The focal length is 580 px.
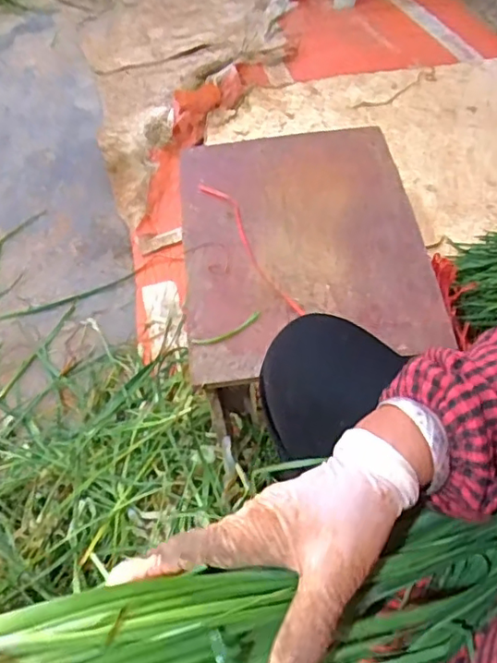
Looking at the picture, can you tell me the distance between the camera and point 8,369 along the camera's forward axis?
1.16m

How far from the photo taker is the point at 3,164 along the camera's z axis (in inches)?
65.00

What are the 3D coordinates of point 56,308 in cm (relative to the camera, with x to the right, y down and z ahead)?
(-40.2, -4.8, 126.1)

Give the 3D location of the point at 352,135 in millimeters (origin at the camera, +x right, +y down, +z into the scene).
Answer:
(178, -336, 983)

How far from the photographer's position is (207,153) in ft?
3.21

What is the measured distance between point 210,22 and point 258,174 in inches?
67.31

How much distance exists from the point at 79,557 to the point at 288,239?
0.50 metres

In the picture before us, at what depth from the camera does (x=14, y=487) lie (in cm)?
92.6

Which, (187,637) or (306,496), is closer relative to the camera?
(187,637)

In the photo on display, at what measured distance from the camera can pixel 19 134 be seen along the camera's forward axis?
174.6 centimetres

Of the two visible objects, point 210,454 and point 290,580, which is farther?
point 210,454

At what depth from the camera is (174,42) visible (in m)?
2.17

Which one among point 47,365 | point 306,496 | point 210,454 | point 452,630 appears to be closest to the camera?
point 306,496

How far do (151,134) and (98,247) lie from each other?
398mm

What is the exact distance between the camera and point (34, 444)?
989 millimetres

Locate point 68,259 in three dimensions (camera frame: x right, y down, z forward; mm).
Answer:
(-408, -166, 1362)

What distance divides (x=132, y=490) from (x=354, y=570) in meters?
0.53

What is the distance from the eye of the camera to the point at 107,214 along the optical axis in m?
1.46

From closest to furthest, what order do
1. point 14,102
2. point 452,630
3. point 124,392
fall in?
point 452,630
point 124,392
point 14,102

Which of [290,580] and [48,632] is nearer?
[48,632]

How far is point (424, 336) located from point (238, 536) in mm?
458

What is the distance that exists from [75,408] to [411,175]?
39.58 inches

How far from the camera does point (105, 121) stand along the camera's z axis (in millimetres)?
1723
